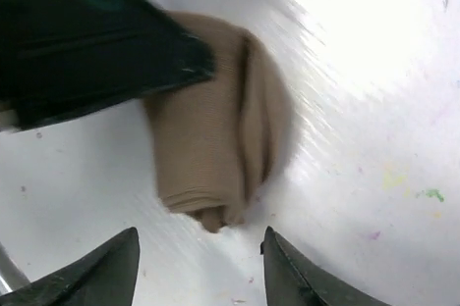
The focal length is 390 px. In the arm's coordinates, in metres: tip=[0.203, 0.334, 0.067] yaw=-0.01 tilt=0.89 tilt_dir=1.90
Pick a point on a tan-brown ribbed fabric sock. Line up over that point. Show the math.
Tan-brown ribbed fabric sock: pixel (217, 127)
Spot straight below the gripper: (228, 228)
Gap right in the image ≈ 0.000 m
Gap up in the image ≈ 0.045 m
Image right, in the arm's axes = (cos(yaw), sin(yaw)) = (cos(-0.01), sin(-0.01)) = (1.000, -0.010)
Image up, in the arm's axes = (-sin(yaw), cos(yaw)) = (0.010, 1.000)
Move = gap right × image right + gap up × image up = 0.000 × (1.000, -0.010) + 0.045 × (0.010, 1.000) = (0.000, 0.045) m
Target = tip + move = (0.203, 0.334) + (0.000, 0.045) = (0.203, 0.379) m
Distance to move = √(0.000² + 0.045²) = 0.045 m
Lined up to begin with (within 0.02 m)? 0.045 ≥ 0.02, so no
